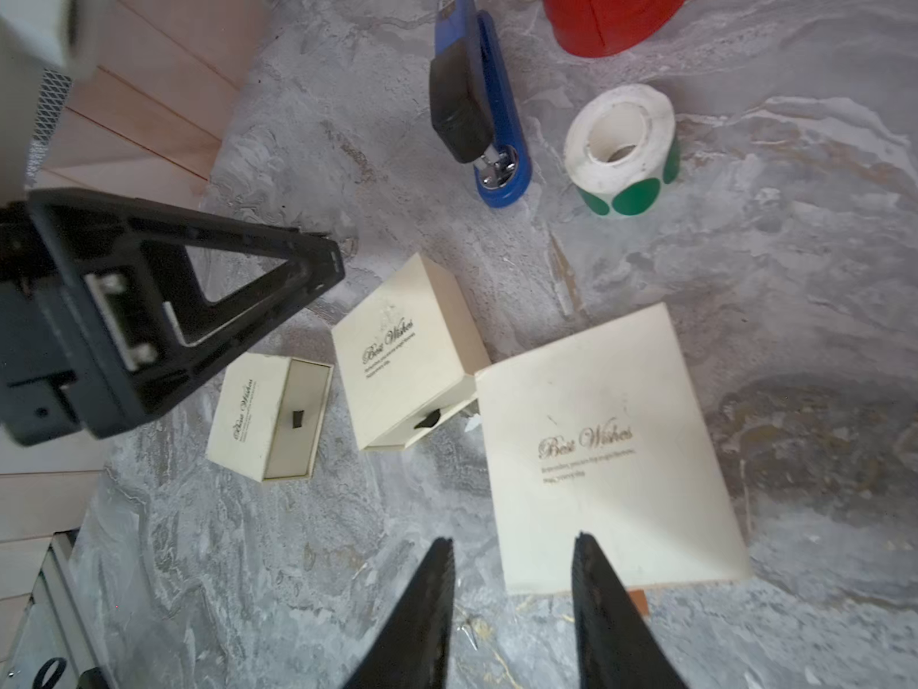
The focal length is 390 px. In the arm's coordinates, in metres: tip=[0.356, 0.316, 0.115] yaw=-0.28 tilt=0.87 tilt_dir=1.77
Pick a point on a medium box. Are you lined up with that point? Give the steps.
Medium box: at (405, 357)
Going straight down, the gripper lands at: (598, 524)
Gap right in the image ≈ -0.106 m
Gap up in the image ≈ 0.072 m
Image right, in the arm's axes = (cos(yaw), sin(yaw)) = (cos(-0.28), sin(-0.28)) = (0.961, -0.276)
Image up, in the arm's axes = (-sin(yaw), cos(yaw)) = (0.276, 0.961)
Move = gap right × image right + gap up × image up = -0.106 × (0.961, -0.276) + 0.072 × (0.276, 0.961) = (-0.082, 0.098) m
Goal = tip + move = (0.356, 0.316) + (-0.082, 0.098) = (0.274, 0.414) m
Distance to move = √((-0.082)² + 0.098²) = 0.128 m
Lined up (within 0.02 m)? 0.128 ≥ 0.02, so no
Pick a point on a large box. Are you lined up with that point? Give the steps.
Large box: at (602, 441)
Going straight down, the gripper lands at: (598, 524)
Gap right in the image ≈ 0.003 m
Gap up in the image ≈ 0.029 m
Image right, in the arm's axes = (cos(yaw), sin(yaw)) = (cos(-0.28), sin(-0.28)) = (0.961, -0.276)
Image up, in the arm's axes = (-sin(yaw), cos(yaw)) = (0.276, 0.961)
Move = gap right × image right + gap up × image up = 0.003 × (0.961, -0.276) + 0.029 × (0.276, 0.961) = (0.011, 0.027) m
Goal = tip + move = (0.356, 0.316) + (0.011, 0.027) = (0.367, 0.343) m
Distance to move = √(0.011² + 0.027²) = 0.029 m
Lined up (within 0.02 m)? 0.029 ≥ 0.02, so no
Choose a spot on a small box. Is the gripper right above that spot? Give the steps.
Small box: at (250, 411)
Going straight down, the gripper lands at: (598, 524)
Gap right in the image ≈ -0.251 m
Gap up in the image ≈ 0.052 m
Image right, in the arm's axes = (cos(yaw), sin(yaw)) = (cos(-0.28), sin(-0.28)) = (0.961, -0.276)
Image up, in the arm's axes = (-sin(yaw), cos(yaw)) = (0.276, 0.961)
Move = gap right × image right + gap up × image up = -0.251 × (0.961, -0.276) + 0.052 × (0.276, 0.961) = (-0.227, 0.119) m
Goal = tip + move = (0.356, 0.316) + (-0.227, 0.119) = (0.129, 0.435) m
Distance to move = √((-0.227)² + 0.119²) = 0.256 m
Lined up (within 0.02 m)? 0.256 ≥ 0.02, so no
